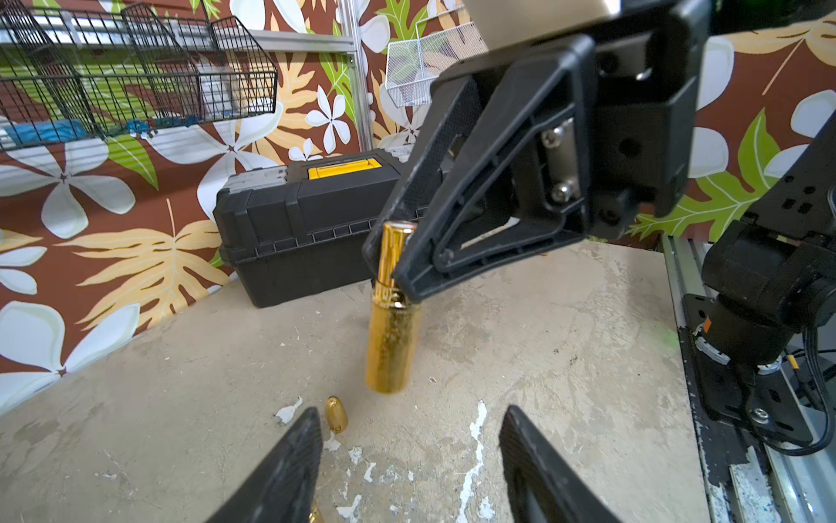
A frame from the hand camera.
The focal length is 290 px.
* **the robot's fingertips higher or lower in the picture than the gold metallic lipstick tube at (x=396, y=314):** lower
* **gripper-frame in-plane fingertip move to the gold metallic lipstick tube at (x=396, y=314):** 0.3 in to the left, then 1.0 in up
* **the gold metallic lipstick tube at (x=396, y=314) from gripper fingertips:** 1.3 in
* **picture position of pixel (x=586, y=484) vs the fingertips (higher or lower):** lower
